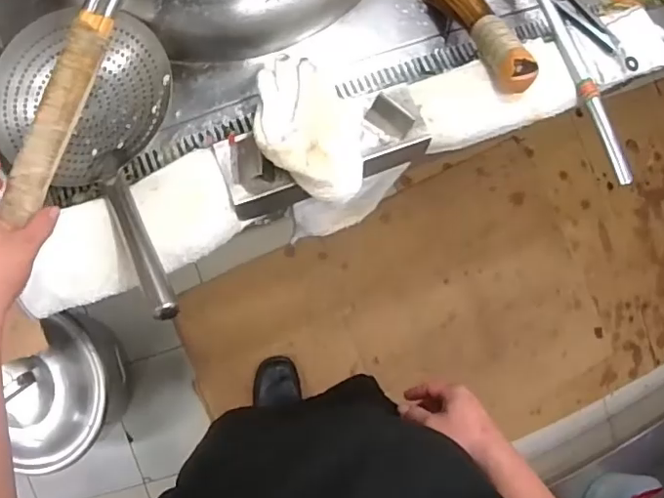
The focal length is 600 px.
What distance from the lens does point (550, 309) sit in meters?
1.453

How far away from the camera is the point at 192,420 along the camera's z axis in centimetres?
133.5

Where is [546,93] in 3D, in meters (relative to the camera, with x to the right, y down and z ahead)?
(0.294, -0.202, 0.754)

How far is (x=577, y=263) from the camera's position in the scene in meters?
1.508

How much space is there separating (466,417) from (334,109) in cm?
37.0

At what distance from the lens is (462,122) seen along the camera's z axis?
28.73 inches

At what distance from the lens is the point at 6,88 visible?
2.146 feet

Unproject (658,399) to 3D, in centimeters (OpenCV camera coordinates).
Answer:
(94.0, 42.5, 148.5)

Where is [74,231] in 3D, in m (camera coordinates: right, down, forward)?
(-0.296, -0.019, 0.651)

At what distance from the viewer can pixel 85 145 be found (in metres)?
0.705

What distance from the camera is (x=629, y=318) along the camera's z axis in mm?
1503

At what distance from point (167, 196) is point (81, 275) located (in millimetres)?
136

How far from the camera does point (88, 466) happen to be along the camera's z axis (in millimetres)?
1319

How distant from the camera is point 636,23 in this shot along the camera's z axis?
30.32 inches
